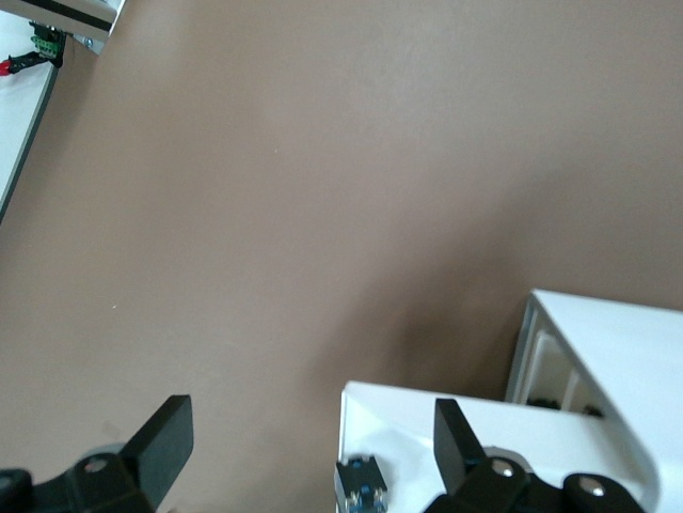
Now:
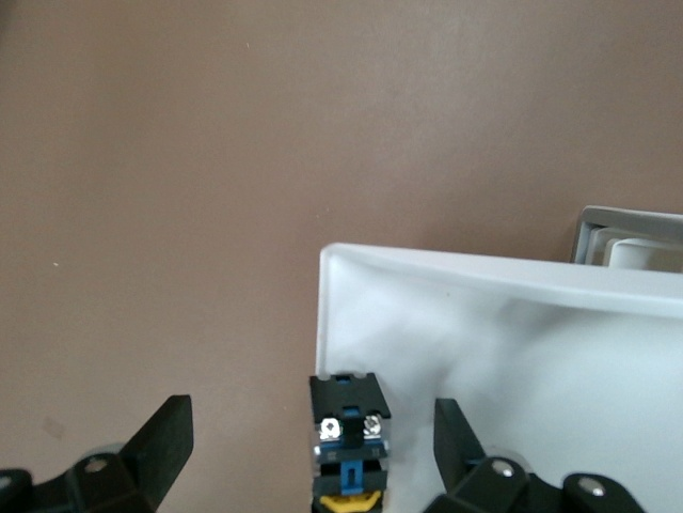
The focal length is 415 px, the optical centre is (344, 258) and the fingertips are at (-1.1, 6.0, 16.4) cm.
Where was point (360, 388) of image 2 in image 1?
[367, 469]
